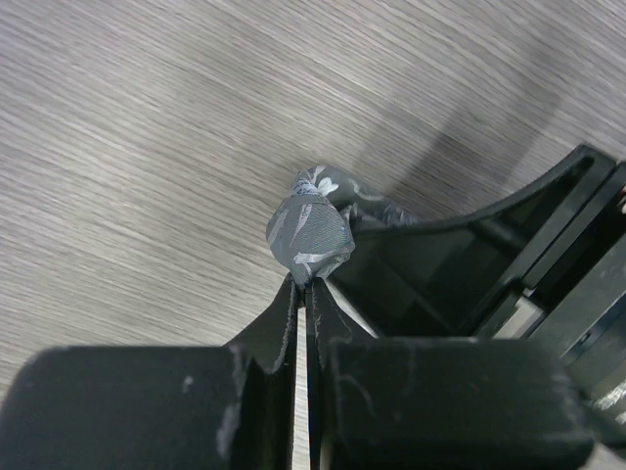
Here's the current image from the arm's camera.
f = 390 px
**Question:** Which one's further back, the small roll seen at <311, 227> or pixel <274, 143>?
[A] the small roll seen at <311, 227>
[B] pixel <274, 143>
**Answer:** B

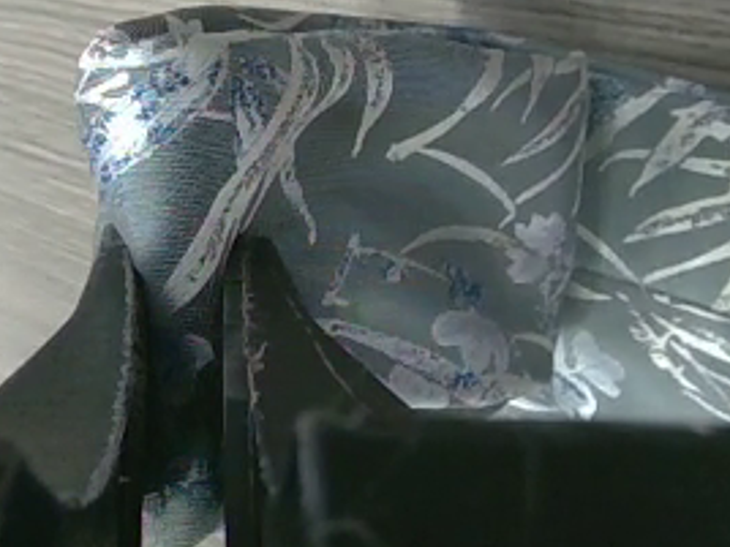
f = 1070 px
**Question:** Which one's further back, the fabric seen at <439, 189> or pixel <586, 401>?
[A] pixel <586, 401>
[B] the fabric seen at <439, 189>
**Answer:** A

